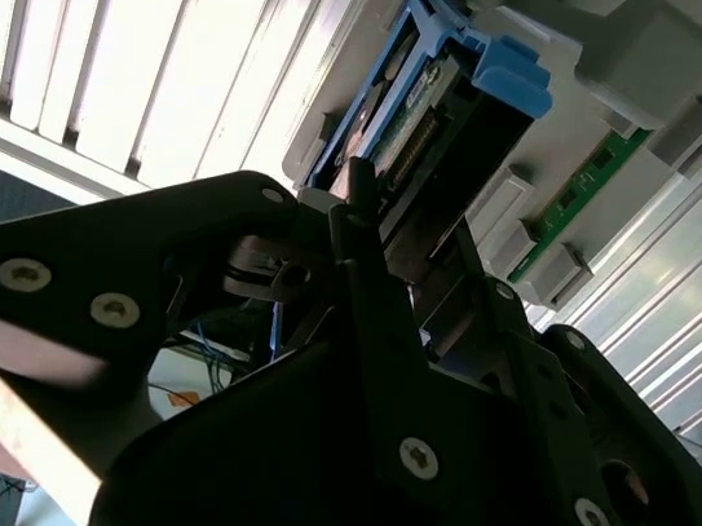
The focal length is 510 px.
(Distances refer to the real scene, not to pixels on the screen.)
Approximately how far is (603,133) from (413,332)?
253 mm

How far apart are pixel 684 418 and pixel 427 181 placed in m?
0.419

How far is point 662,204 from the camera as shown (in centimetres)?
31.6

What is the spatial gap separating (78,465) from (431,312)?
0.294ft

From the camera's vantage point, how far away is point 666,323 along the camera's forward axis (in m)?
0.368

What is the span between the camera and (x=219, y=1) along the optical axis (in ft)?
0.877

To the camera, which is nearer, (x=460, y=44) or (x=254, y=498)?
(x=254, y=498)

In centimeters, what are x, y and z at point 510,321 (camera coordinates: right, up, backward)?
(3.6, -1.3, -11.5)

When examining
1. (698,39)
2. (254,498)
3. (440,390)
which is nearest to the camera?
(254,498)

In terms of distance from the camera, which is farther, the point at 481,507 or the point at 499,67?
the point at 499,67

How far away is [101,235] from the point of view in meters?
0.082

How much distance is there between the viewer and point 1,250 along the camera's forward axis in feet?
0.234

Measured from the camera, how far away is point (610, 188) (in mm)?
304

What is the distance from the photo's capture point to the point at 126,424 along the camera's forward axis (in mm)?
70

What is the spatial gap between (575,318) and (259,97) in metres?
0.268

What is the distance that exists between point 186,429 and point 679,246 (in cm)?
36.1

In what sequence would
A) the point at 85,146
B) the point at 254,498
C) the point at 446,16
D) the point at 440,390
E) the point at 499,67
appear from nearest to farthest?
the point at 254,498, the point at 440,390, the point at 499,67, the point at 446,16, the point at 85,146

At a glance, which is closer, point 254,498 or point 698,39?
point 254,498

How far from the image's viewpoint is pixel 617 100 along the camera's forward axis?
0.146 m

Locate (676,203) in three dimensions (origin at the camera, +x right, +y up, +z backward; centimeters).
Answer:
(20.6, 3.8, -31.6)

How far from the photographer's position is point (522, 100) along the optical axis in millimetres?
114

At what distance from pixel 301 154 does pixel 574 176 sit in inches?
6.36

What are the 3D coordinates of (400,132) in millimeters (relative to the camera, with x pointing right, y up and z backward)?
(15, 39, -152)
